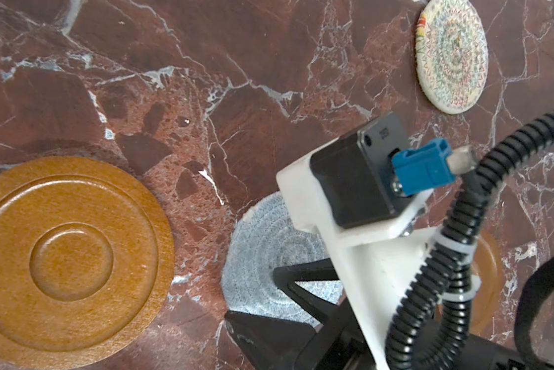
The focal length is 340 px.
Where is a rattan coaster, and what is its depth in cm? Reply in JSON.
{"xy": [450, 35], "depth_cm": 32.4}
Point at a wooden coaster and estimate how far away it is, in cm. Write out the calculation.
Position in the image: (60, 246)
Opposite edges: (59, 157), (59, 369)
Size in the image = 369 - 157 = 212 px
Physical size ~ 10.7 cm
Distance = focal length * physical size / size in the image = 340 * 10.7 / 212 = 17.2 cm
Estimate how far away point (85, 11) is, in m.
0.19
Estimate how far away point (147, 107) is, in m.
0.21
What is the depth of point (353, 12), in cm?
27.7
